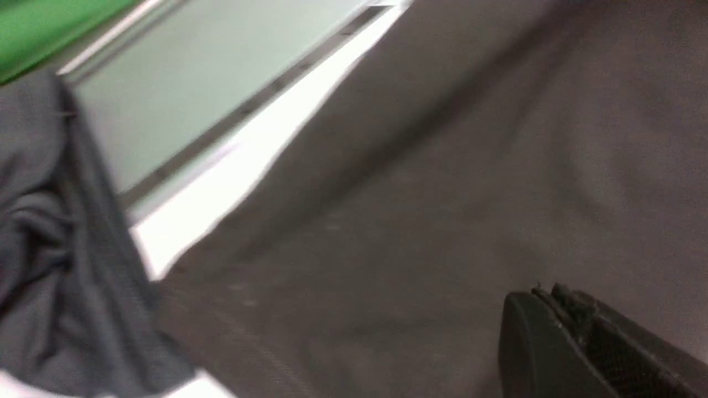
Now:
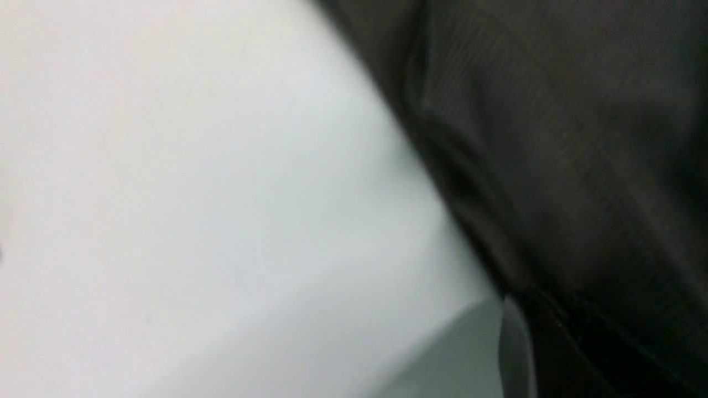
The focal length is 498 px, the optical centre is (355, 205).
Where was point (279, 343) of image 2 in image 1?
out of view
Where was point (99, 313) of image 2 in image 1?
out of view
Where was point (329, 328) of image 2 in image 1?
out of view
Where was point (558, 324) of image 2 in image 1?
on the gripper
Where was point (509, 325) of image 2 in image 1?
on the gripper
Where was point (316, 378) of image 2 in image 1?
out of view
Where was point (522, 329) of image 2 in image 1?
on the gripper
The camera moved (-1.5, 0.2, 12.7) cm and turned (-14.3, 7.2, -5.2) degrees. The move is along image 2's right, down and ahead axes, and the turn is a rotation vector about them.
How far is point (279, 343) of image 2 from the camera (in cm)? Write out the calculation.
In image 1: out of view, so can't triangulate
Estimated depth ~ 13.4 cm
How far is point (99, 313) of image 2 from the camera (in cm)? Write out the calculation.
In image 1: out of view, so can't triangulate
Estimated depth ~ 13.6 cm
